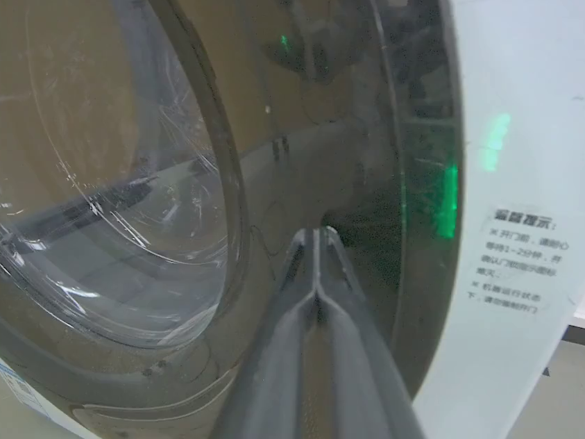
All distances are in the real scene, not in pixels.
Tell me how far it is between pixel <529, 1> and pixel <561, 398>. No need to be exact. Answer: 75 centimeters.
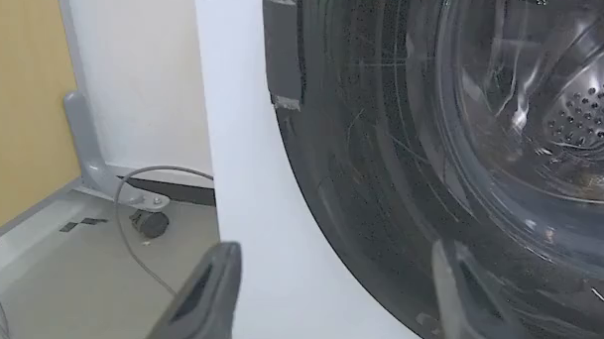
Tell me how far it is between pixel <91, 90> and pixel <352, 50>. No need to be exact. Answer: 90 centimeters.
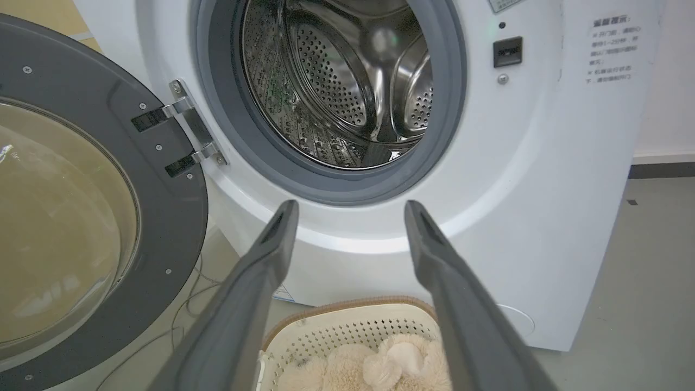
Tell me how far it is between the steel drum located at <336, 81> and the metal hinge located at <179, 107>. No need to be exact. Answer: 41 centimeters.
